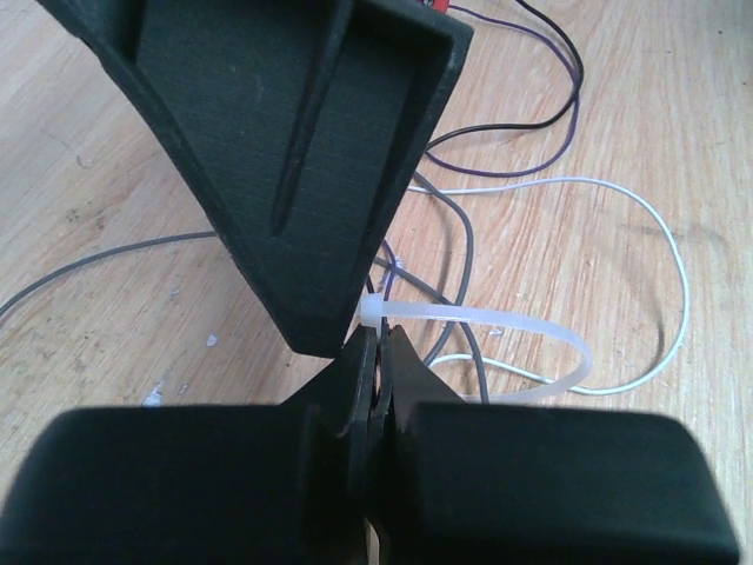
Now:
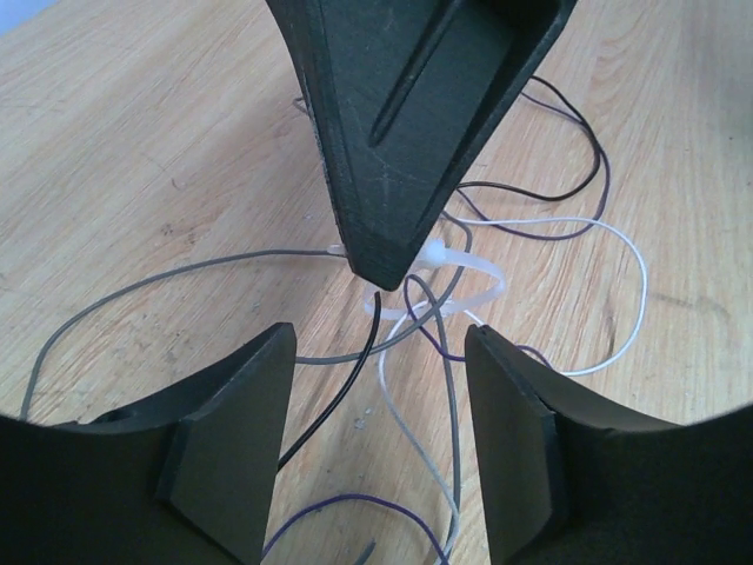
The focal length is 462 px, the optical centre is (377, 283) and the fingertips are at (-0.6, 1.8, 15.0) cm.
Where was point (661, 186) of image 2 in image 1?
[641, 99]
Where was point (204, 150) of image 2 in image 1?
[112, 118]
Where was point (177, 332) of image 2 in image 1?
[85, 334]
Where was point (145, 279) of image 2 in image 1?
[48, 275]
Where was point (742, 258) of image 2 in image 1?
[741, 173]
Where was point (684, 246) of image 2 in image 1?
[670, 167]
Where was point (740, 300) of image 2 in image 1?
[740, 224]
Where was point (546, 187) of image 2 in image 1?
[505, 115]
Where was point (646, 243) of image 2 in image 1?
[626, 167]
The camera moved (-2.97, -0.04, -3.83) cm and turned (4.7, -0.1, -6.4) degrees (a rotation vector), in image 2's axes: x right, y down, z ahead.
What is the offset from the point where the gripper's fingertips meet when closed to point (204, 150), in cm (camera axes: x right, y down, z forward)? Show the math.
In image 1: (112, 118)
Lens distortion: small
Without the rotation = (112, 118) rotated by (-4.7, 0.1, 6.4) degrees = (138, 132)
Shift in x = 138 - 204 = -66 px
Pixels from centre = 138 - 377 = -239 px
Depth = (focal length · move right - pixels from centre · move ahead) / shift = (462 · (-2.97) - (-239) · (-3.83)) / (-66) = (-1372.14 - 915.37) / (-66) = -2287.51 / (-66) = 34.7 cm
Right of the camera ≈ -13.1 cm
Down from the camera ≈ -10.2 cm
From the fingertips = (right, down, depth) - fingertips = (-13.1, -10.2, 34.7) - (-0.6, 1.8, 15.0) = (-12.5, -12.0, 19.7) cm
Would the fingertips close on that exact spot? no
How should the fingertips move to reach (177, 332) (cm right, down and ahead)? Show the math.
In image 1: (85, 334)
Lens distortion: small
Without the rotation = (85, 334) rotated by (-4.7, 0.1, 6.4) degrees = (77, 339)
Shift in x = 77 - 177 = -100 px
Pixels from centre = 77 - 377 = -300 px
Depth = (focal length · move right - pixels from centre · move ahead) / shift = (462 · (-2.97) - (-300) · (-3.83)) / (-100) = (-1372.14 - 1149) / (-100) = -2521.14 / (-100) = 25.2 cm
Right of the camera = (x - centre x) · depth / focal length = (177 - 377) · 25.2 / 462 = -10.9 cm
Down from the camera = (y - centre y) · depth / focal length = (332 - 283) · 25.2 / 462 = 2.7 cm
From the fingertips = (right, down, depth) - fingertips = (-10.9, 2.7, 25.2) - (-0.6, 1.8, 15.0) = (-10.3, 0.9, 10.2) cm
Would the fingertips close on that exact spot? no
